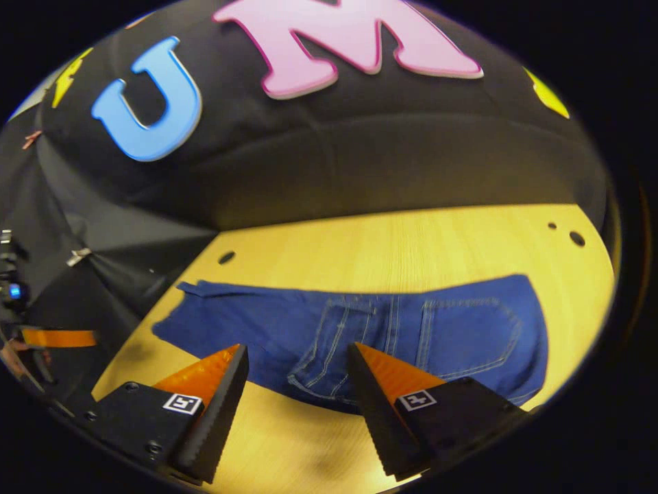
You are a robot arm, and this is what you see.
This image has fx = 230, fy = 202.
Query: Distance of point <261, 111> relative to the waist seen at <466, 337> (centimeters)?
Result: About 45.8 centimetres
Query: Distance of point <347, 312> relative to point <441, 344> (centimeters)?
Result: About 13.1 centimetres
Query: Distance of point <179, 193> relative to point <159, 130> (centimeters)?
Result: About 22.7 centimetres
